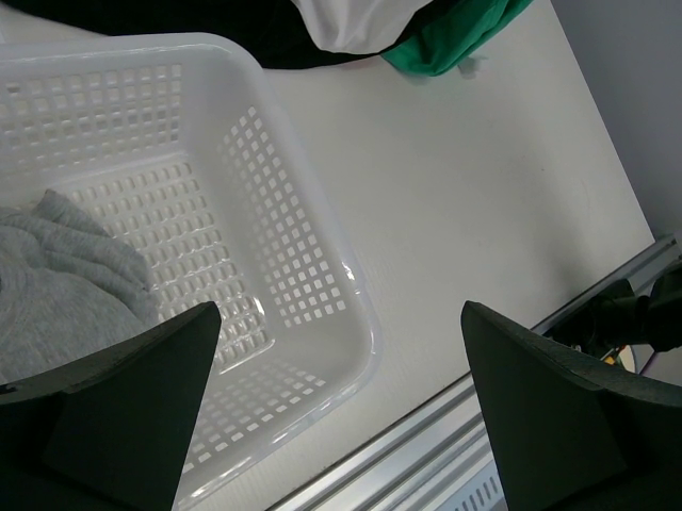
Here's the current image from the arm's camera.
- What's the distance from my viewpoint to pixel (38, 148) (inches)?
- The depth is 11.0 inches.
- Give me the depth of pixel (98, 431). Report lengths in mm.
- Looks like 78 millimeters.
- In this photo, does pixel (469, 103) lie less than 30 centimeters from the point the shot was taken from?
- No.
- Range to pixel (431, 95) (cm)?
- Depth: 52.7 centimeters.
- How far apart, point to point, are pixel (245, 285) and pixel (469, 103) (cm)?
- 39.7 centimeters
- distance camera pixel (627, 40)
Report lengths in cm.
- Somewhere near 70.7 centimeters.
